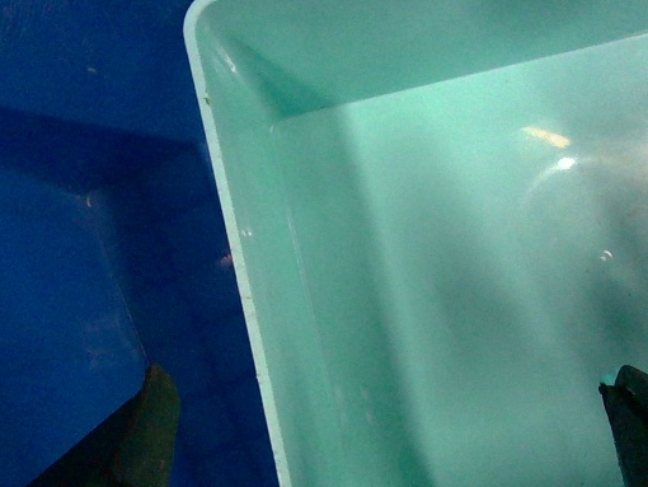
> Say the depth of point (356, 233). Say it as you would aloud.
ten inches
> Which is closer: point (253, 33), point (600, 279)?
point (253, 33)
> Distance of point (404, 195) from the lens? Say it as you would aloud.
ten inches
> Please report the distance between the lens and point (275, 92). Say it as you would aloud.
nine inches
> Can you tell how far point (546, 432) is from the camera? Say it as you would aloud.
nine inches
> From the camera, how far is point (611, 274)? Say it as you would aloud.
ten inches
